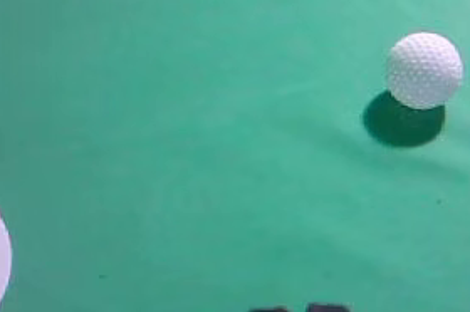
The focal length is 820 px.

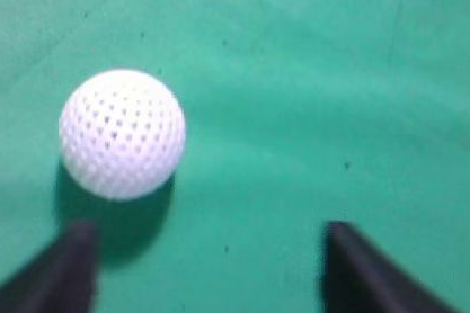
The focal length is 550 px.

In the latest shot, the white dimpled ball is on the left.
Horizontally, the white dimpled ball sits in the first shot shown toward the right.
